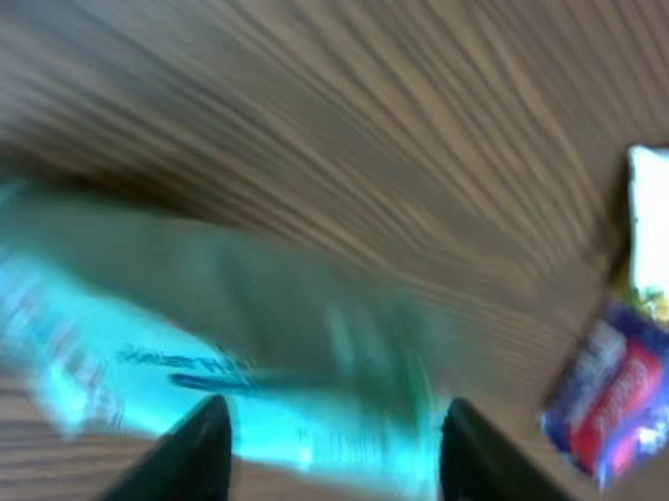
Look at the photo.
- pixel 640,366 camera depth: 339 mm
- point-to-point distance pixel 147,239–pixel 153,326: 23 mm
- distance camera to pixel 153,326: 140 mm
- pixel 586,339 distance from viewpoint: 369 mm
